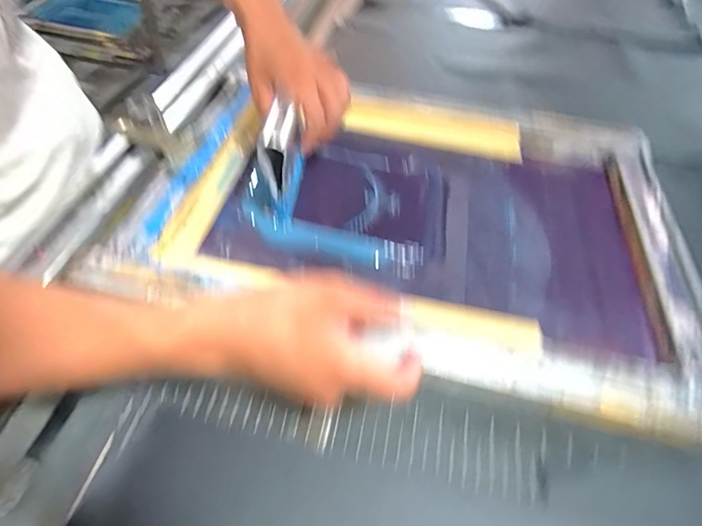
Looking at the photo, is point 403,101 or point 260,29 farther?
point 403,101

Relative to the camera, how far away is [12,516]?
271 millimetres

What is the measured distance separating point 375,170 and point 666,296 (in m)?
0.328

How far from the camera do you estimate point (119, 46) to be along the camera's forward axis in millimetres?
1747

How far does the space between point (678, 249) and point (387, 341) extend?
35.6cm

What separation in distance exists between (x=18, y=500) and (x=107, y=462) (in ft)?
0.196

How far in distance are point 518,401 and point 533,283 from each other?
5.65 inches

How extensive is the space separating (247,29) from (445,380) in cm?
38.2

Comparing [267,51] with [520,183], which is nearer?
[267,51]

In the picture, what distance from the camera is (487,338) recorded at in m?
0.351

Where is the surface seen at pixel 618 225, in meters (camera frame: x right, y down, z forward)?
(0.313, -0.044, 0.498)

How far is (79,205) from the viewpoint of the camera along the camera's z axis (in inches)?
16.65

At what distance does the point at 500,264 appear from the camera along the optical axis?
0.440m

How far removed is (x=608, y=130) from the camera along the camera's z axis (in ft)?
1.846

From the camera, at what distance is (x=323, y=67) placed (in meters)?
0.421

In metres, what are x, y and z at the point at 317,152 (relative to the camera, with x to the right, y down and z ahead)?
(-0.044, -0.142, 0.530)

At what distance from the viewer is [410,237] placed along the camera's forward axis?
446 millimetres

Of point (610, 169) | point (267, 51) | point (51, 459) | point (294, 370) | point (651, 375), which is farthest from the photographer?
point (610, 169)

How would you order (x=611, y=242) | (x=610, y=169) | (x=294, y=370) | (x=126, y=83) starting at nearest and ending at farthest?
(x=294, y=370) → (x=611, y=242) → (x=610, y=169) → (x=126, y=83)

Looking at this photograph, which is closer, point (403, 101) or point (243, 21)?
point (243, 21)

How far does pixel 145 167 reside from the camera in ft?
1.485

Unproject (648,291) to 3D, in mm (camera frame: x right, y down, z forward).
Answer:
(291, 29, 416)

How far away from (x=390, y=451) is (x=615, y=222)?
0.386 metres
